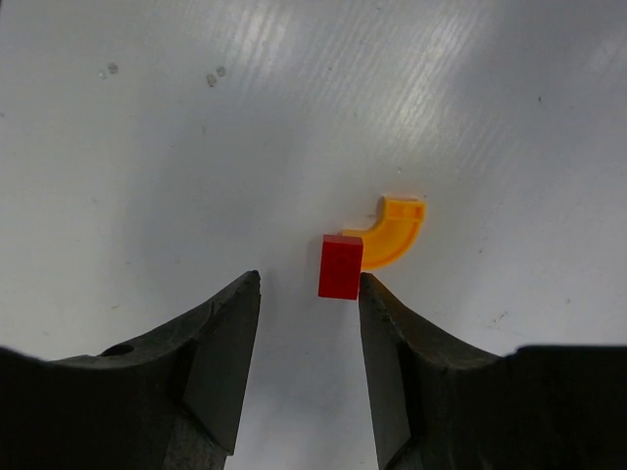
In the photo, the red lego at (343, 252) is found to the right of the gripper.
Moving straight along its axis, the tool tip reaches the level of the curved orange lego at (390, 237) after 20 millimeters.
The left-right offset of the curved orange lego at (390, 237) with respect to the end effector is 34 millimeters to the right.
